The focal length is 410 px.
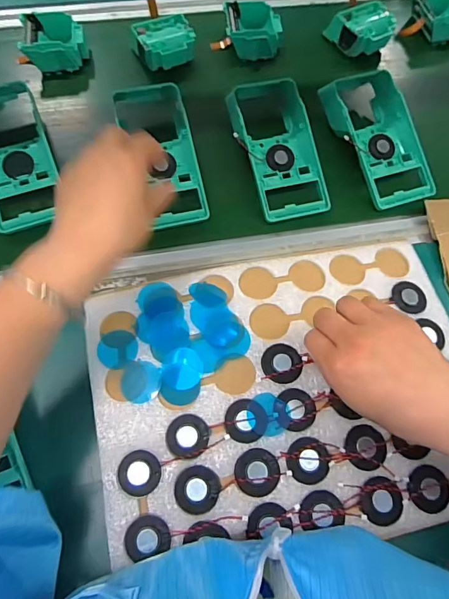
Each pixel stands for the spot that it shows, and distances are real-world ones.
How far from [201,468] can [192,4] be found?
2.214 feet

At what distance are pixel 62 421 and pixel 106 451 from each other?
0.332ft

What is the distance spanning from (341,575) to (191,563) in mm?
88

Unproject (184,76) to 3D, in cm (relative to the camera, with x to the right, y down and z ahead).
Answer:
(-5.7, -31.8, 59.4)

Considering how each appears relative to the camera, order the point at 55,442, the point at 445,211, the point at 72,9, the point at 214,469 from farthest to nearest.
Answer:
the point at 72,9, the point at 445,211, the point at 55,442, the point at 214,469

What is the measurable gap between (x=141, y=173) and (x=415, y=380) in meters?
0.229

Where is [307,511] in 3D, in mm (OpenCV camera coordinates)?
(63, 160, 308)

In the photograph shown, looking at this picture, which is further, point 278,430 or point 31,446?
point 31,446

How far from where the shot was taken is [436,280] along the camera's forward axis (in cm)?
45.7

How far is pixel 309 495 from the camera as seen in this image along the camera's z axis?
12.31 inches

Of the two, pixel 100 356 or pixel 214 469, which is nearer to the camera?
pixel 214 469

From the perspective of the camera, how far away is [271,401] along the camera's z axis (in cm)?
33.7

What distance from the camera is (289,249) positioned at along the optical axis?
471mm

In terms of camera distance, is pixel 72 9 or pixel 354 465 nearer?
pixel 354 465

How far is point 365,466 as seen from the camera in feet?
1.056

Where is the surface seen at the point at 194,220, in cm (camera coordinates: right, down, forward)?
(-3.5, -9.0, 47.5)

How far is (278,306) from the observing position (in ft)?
1.228

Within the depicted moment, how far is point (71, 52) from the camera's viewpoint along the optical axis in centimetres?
56.1

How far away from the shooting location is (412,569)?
0.251 metres

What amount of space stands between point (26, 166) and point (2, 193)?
47mm

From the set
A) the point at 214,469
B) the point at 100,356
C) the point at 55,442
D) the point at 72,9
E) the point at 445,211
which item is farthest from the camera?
the point at 72,9

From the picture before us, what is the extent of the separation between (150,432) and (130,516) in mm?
61

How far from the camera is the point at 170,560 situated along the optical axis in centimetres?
25.5
